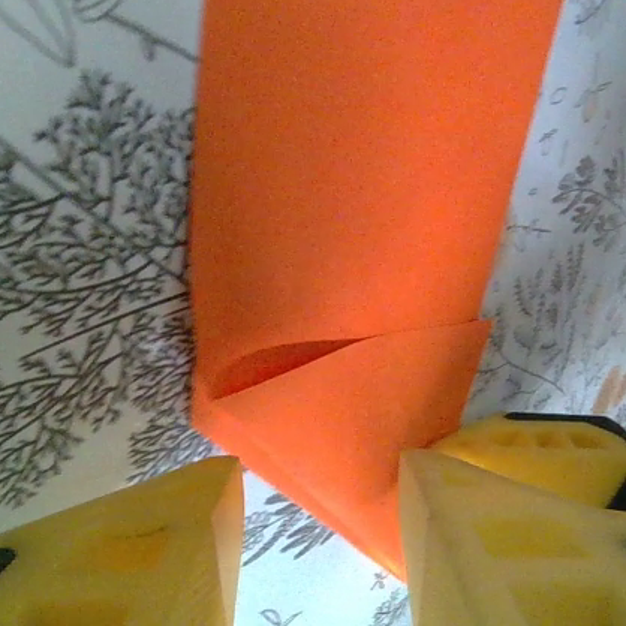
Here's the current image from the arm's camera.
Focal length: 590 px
- What's the gripper-frame vertical offset between the gripper's line and the orange sheet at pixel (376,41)? Answer in a sentence.
- The gripper's vertical error to the orange sheet, expressed in its own frame, is 2.5 inches up.
- What distance along the pointing axis separates the jaws from the orange sheet? Answer in a sentence.
- Along the gripper's pointing direction, the orange sheet lies ahead of the fingertips by 1.6 inches.
